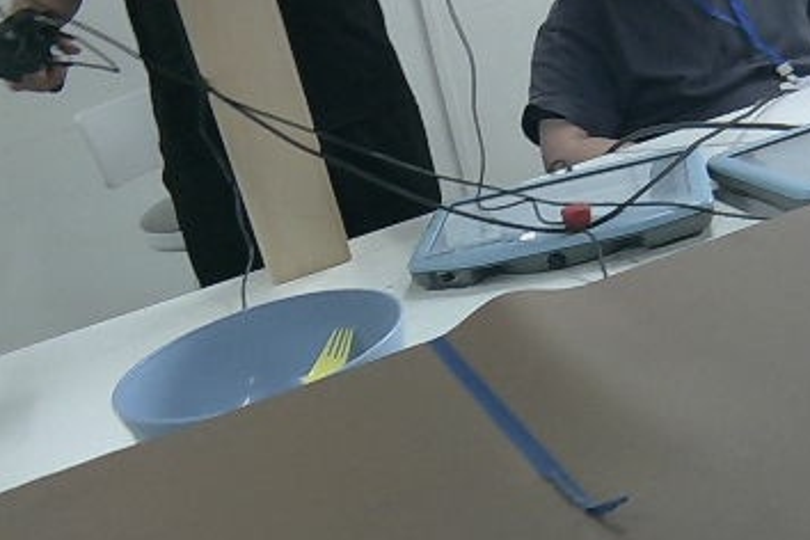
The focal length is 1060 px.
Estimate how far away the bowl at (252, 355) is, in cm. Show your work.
Physical span: about 21.5 cm
Edges: (113, 405), (399, 301)
Span in the image = sqrt((399 - 113)^2 + (405 - 301)^2) = 304 px
Depth = focal length * physical span / span in the image = 1060 * 21.5 / 304 = 75.0 cm
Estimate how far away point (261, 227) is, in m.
1.052
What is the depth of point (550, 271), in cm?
95.4
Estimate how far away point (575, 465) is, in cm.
48.3
